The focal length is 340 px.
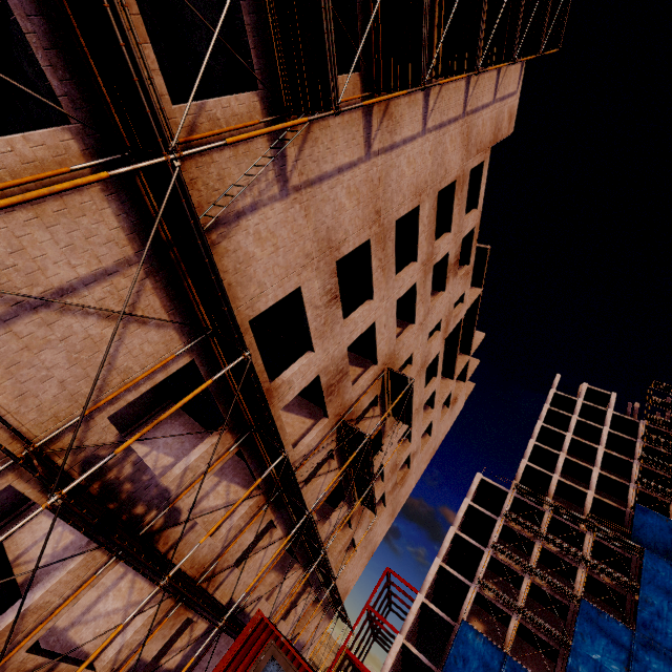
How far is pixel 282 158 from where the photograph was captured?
8703mm

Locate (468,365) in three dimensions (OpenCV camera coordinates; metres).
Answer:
(14.02, 3.16, 35.47)

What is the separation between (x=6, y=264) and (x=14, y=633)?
795 cm

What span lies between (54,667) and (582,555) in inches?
1706

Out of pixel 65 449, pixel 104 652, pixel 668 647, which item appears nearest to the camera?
pixel 65 449

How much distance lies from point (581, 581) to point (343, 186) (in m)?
44.4

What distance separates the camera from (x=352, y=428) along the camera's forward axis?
1549cm

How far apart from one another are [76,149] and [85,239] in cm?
144

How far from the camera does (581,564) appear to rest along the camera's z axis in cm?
3484

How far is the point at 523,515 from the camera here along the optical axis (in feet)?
138

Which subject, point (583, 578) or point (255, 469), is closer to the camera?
point (255, 469)

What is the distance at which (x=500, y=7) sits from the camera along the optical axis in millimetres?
13500

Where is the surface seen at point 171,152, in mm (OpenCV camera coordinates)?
(-2455, -2737, 5020)

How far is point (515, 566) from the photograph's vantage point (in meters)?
38.8

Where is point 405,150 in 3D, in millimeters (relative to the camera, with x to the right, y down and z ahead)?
(2706, -7183, 13023)

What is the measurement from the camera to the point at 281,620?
59.4 ft

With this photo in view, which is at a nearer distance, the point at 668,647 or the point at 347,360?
the point at 347,360

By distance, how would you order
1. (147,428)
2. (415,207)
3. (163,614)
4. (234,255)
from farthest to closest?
1. (415,207)
2. (163,614)
3. (234,255)
4. (147,428)

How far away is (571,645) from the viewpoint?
29.1 m

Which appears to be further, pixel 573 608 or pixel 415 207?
pixel 573 608

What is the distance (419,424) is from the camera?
27.1 metres

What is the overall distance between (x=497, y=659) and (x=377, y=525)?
54.6ft

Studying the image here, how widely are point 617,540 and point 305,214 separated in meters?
47.1
